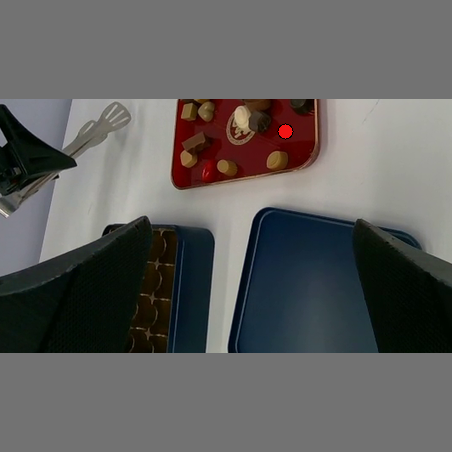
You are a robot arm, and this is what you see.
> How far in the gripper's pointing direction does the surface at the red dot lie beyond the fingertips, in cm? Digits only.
22.5
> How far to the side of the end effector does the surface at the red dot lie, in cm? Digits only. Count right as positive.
3.6
